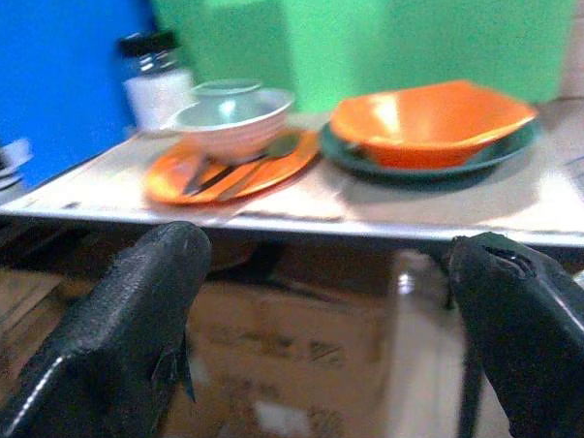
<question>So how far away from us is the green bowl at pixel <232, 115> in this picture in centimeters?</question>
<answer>43.6</answer>
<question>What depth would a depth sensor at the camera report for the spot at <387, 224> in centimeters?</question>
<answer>33.0</answer>
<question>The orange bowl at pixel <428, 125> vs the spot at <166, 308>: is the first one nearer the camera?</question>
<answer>no</answer>
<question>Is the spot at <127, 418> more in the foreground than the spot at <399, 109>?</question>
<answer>yes</answer>
